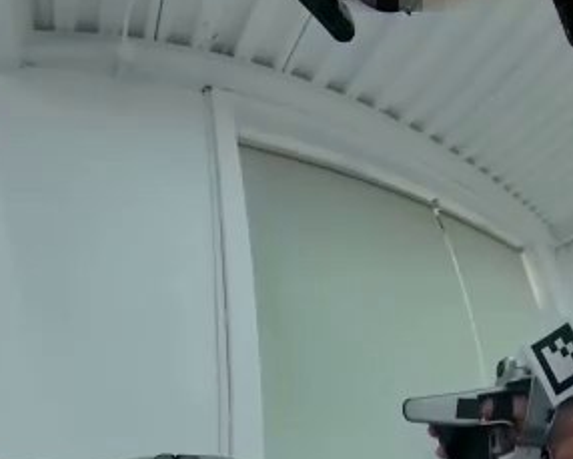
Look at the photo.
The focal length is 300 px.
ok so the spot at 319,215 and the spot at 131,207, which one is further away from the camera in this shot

the spot at 319,215

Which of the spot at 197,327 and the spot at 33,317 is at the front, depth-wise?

the spot at 33,317

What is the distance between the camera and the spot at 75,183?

919 mm

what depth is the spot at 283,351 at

1143 mm

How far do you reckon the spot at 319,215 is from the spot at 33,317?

1437 mm

